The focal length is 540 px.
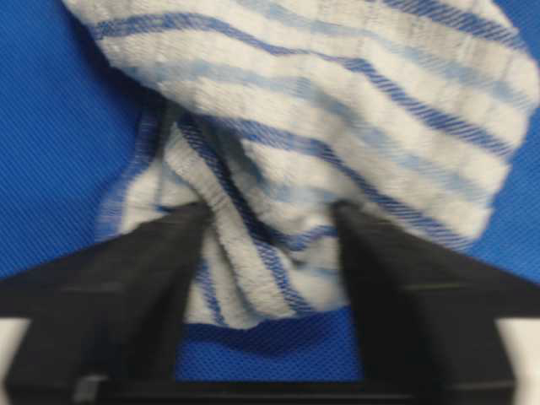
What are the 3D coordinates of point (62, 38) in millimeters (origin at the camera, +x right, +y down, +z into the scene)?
(-64, -51, 171)

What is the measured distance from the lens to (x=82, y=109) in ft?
0.56

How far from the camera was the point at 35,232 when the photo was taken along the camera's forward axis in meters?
0.16

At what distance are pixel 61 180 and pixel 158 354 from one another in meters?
0.07

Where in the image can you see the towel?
(337,102)

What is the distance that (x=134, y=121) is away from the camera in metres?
0.17

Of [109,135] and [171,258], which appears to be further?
[109,135]

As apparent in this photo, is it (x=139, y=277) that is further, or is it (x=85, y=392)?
(x=139, y=277)

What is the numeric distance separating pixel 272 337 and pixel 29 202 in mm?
86

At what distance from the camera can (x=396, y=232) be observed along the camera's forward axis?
0.13m

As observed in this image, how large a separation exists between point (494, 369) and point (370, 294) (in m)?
0.04

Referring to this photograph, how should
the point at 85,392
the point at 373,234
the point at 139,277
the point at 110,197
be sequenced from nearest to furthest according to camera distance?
the point at 85,392 < the point at 139,277 < the point at 373,234 < the point at 110,197

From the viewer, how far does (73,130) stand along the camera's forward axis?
16.8cm

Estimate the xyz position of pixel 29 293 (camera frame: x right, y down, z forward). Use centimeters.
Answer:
(-4.0, 1.6, 9.3)

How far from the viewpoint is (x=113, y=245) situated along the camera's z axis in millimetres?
119

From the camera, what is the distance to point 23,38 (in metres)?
0.17

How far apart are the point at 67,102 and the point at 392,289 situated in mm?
119

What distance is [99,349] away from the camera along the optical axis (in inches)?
3.56
